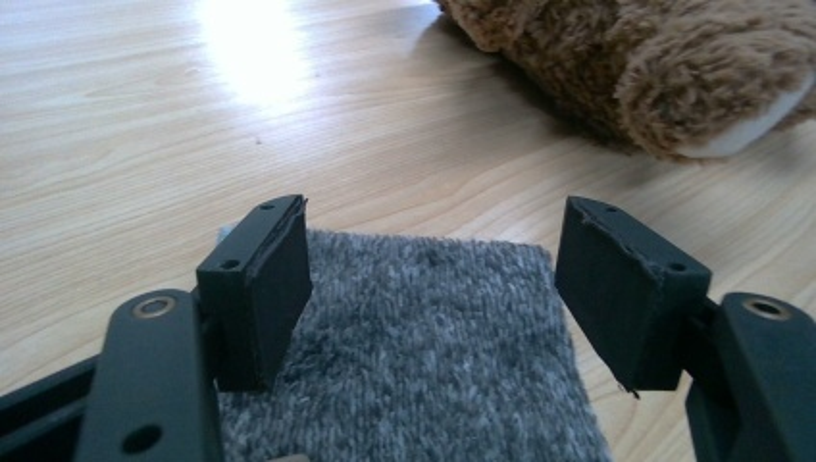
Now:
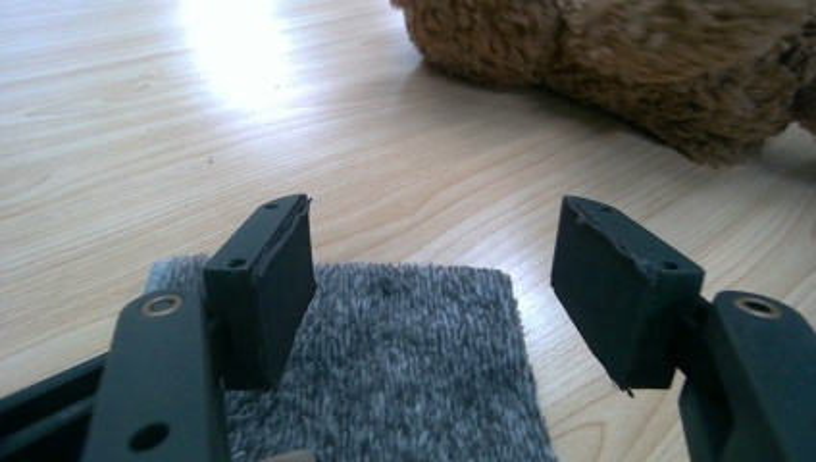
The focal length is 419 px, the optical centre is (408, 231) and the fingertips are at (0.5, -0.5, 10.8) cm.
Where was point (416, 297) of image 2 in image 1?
[460, 268]
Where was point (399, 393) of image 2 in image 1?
[448, 352]
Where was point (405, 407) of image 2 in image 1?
[453, 364]
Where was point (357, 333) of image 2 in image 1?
[408, 297]
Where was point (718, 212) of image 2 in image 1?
[745, 203]
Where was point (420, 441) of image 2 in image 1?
[469, 395]
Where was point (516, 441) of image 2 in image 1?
[558, 399]
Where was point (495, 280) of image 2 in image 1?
[535, 253]
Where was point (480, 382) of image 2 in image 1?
[523, 345]
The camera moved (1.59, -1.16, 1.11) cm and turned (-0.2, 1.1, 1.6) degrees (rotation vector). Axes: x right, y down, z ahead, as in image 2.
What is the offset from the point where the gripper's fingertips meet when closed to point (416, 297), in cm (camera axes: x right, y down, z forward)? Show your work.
In image 1: (460, 268)
Lens distortion: small
With the camera's turn undone = (460, 268) rotated by (0.2, -1.1, -1.6) degrees = (453, 265)
Parallax in x = 453 - 416 = 37 px
Pixels from centre = 453 - 408 = 45 px
Depth = (focal length · move right - pixels from centre · move ahead) / parallax = (419 · 1.59 - 45 · 1.11) / 37 = (666.21 - 49.95) / 37 = 616.26 / 37 = 16.7 cm
Right of the camera = (x - centre x) · depth / focal length = (416 - 408) · 16.7 / 419 = 0.3 cm
Down from the camera = (y - centre y) · depth / focal length = (297 - 231) · 16.7 / 419 = 2.6 cm
From the fingertips = (right, down, depth) - fingertips = (0.3, 2.6, 16.7) - (0.5, -0.5, 10.8) = (-0.2, 3.1, 5.9) cm
Between the fingers? no
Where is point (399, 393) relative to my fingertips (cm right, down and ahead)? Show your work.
In image 1: (448, 352)
Lens distortion: small
With the camera's turn undone = (448, 352) rotated by (0.2, -1.1, -1.6) degrees = (443, 349)
Parallax in x = 443 - 399 = 44 px
Pixels from centre = 443 - 408 = 35 px
Depth = (focal length · move right - pixels from centre · move ahead) / parallax = (419 · 1.59 - 35 · 1.11) / 44 = (666.21 - 38.85) / 44 = 627.36 / 44 = 14.3 cm
Right of the camera = (x - centre x) · depth / focal length = (399 - 408) · 14.3 / 419 = -0.3 cm
Down from the camera = (y - centre y) · depth / focal length = (393 - 231) · 14.3 / 419 = 5.5 cm
From the fingertips = (right, down, depth) - fingertips = (-0.3, 5.5, 14.3) - (0.5, -0.5, 10.8) = (-0.8, 6.0, 3.5) cm
Between the fingers? no
